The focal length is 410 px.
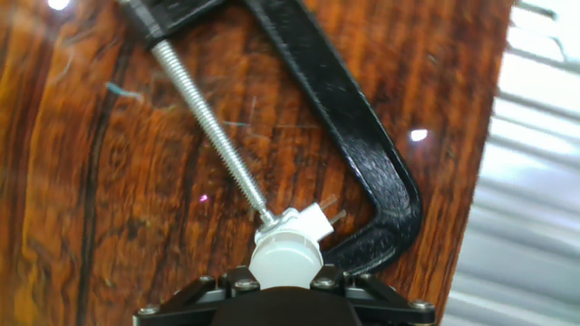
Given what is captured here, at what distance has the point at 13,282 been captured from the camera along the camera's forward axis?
0.358 metres

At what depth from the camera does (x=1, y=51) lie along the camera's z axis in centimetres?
34.4

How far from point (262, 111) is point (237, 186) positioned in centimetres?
6.9

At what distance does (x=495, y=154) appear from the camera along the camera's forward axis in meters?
0.371

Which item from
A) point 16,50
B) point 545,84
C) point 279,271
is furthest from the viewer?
point 545,84

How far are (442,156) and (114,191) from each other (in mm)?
291

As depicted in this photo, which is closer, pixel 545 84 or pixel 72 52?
pixel 72 52

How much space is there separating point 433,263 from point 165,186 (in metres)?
0.251

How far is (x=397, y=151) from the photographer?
35.2 cm

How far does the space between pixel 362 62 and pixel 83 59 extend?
238 millimetres

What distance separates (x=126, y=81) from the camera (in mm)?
351

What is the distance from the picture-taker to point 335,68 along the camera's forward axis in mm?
348

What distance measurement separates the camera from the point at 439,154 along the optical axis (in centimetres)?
36.8

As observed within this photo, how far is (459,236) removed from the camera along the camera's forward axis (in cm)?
37.4

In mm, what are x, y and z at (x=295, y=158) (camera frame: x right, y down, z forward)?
(3, 0, 363)

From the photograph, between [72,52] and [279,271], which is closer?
[279,271]

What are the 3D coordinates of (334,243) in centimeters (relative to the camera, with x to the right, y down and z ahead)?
(3.8, 7.6, 36.8)
